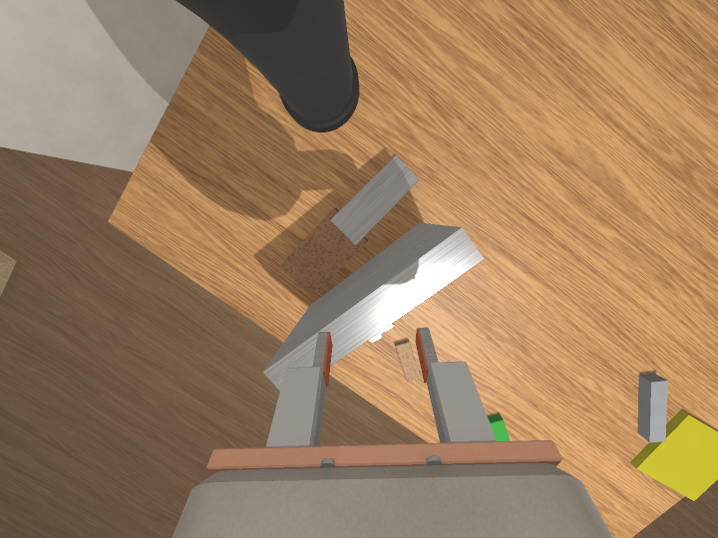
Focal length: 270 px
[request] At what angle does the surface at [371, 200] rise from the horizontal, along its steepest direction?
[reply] 15°.
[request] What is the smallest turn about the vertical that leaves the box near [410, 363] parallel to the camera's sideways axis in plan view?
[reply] 71°.
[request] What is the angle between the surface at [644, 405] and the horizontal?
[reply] 90°.
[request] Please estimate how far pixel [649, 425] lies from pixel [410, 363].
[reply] 33 centimetres.
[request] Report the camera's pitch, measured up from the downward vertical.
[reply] 11°.
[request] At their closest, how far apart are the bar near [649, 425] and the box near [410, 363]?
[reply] 29 centimetres.
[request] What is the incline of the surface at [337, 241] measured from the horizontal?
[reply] 0°.
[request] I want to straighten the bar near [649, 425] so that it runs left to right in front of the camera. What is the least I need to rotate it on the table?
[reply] 80°.
